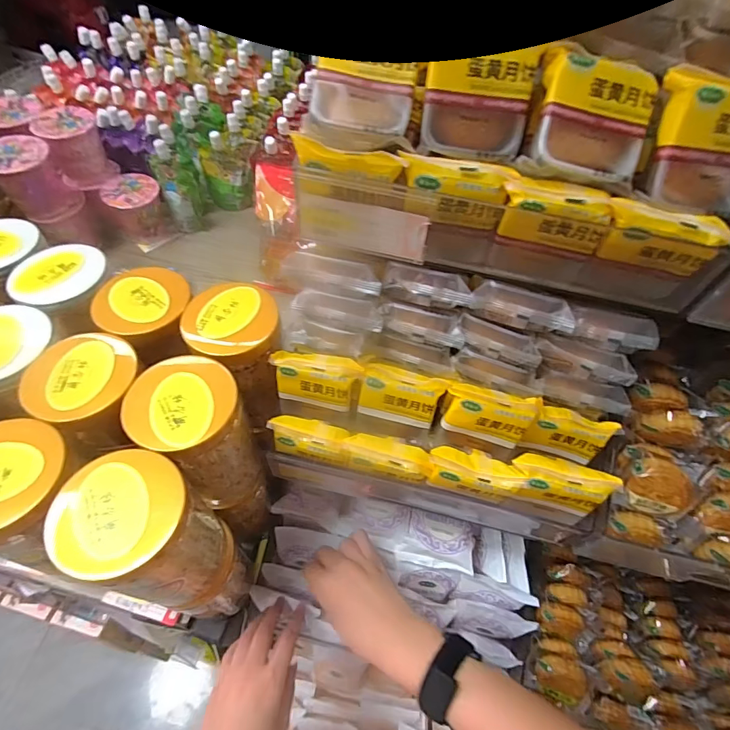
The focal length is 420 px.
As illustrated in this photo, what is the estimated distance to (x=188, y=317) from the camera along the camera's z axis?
0.361 meters

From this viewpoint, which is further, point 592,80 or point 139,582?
point 139,582

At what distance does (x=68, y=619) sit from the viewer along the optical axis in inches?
28.95

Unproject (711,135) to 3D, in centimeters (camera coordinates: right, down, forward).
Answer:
(20.5, -13.6, 25.0)

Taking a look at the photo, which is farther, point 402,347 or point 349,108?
point 402,347

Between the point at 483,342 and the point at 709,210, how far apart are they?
0.546 feet

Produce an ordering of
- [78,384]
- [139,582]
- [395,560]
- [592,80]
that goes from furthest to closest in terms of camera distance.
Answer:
[395,560] → [78,384] → [139,582] → [592,80]

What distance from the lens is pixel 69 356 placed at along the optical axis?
1.097 feet

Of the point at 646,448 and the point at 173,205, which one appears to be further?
the point at 173,205

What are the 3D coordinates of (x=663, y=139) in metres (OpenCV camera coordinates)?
(0.181, -0.137, 0.257)

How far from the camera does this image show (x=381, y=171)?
0.918 feet

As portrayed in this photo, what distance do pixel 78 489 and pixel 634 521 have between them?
44.2 centimetres

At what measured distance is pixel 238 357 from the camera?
0.363m

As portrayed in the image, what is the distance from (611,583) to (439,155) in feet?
1.815

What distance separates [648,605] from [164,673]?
1270mm

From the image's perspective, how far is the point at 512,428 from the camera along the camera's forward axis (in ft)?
1.143

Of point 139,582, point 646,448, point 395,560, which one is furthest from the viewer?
point 395,560

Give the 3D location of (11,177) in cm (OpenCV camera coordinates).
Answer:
(-53.4, -28.3, 63.9)

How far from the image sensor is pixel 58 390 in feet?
1.042

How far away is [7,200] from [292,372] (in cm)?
68.7

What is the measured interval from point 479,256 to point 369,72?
14.3cm

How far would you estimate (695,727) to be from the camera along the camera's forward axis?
46.7 cm

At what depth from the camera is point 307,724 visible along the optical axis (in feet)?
1.901
